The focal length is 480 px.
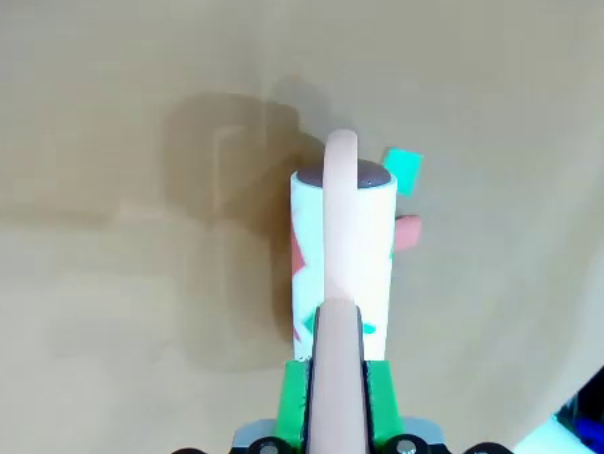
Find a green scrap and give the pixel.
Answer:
[403, 171]

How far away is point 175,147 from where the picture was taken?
18.2 cm

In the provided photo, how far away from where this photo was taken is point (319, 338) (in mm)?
143

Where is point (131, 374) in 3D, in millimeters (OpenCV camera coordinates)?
(-77, 64, 200)

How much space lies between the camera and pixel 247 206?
0.209m

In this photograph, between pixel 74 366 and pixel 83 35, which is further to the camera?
pixel 74 366

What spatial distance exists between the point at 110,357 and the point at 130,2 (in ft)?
0.466

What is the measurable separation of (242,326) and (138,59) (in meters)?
0.129

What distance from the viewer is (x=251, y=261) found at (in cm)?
21.8

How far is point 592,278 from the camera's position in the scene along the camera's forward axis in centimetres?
44.9

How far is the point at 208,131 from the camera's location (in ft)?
0.616

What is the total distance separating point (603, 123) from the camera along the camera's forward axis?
0.357 m

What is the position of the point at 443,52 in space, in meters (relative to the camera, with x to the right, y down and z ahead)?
(0.073, -0.093, 0.237)

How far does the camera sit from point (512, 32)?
260 mm

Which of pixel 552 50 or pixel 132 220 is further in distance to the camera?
pixel 552 50

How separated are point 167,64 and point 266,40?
42 mm

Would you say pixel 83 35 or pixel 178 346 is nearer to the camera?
pixel 83 35

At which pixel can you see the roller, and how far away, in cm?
[344,255], 15.3 cm

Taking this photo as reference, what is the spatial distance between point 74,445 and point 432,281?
0.733 ft
